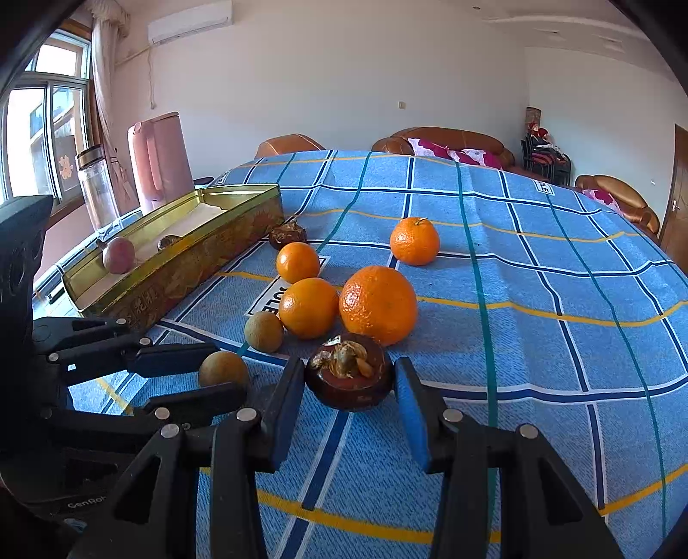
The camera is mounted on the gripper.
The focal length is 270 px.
Is pixel column 277, row 127 less than 90 centimeters away from where the picture was taken? (yes/no)
no
Say the depth of pixel column 275, row 310. In centimetres, please. Roughly is fine.
19 centimeters
Which is the far one, pixel column 244, row 144 or pixel column 327, row 327?
pixel column 244, row 144
I want to know how far pixel column 389, row 73 is from the camera. In centimetres, please. Roughly is fine.
203 centimeters
Tell me how far into the scene pixel column 486, row 379 sits, measured from the camera. In centimetres, please. Roughly is fine.
13 centimeters
i need the depth for pixel column 228, row 442
In centimetres, please. Roughly is fine.
6 centimeters
